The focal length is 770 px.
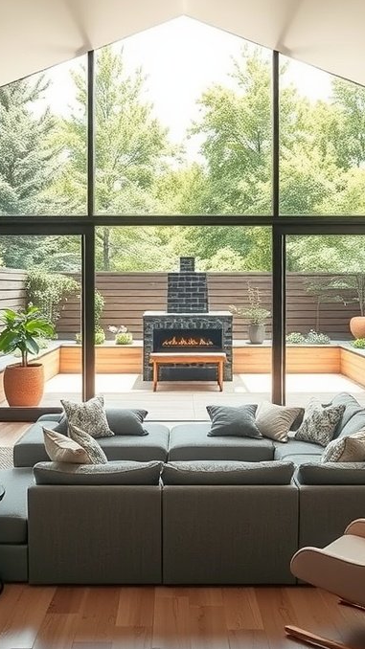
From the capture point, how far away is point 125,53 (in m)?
8.74

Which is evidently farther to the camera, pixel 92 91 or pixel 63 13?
pixel 92 91

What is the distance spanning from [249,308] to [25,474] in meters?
4.89

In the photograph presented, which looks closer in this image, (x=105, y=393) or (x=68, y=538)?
(x=68, y=538)

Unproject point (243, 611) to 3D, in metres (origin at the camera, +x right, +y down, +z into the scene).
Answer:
(0.30, 1.41, 3.84)

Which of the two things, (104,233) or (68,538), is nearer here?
(68,538)

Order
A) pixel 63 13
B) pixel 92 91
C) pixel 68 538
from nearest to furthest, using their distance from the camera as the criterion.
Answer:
pixel 68 538, pixel 63 13, pixel 92 91

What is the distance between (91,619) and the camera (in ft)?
12.2

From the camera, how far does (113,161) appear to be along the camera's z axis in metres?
8.74

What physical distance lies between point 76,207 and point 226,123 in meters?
1.97

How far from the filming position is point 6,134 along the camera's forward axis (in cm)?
866

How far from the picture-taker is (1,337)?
8585 millimetres

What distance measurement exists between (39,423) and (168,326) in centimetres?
411

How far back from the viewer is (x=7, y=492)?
15.2 ft

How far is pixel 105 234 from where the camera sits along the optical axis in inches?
350

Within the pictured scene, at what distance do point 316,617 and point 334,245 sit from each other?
5684mm

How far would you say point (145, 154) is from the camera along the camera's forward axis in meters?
8.80

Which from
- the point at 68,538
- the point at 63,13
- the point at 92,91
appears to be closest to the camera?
the point at 68,538

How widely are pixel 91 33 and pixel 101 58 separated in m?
0.92

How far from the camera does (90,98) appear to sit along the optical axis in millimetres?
8680

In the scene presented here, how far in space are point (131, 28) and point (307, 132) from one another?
7.38 ft

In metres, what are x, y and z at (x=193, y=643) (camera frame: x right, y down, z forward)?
(0.05, 1.43, 3.47)

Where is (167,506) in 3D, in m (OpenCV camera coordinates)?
(-0.08, 0.96, 4.10)
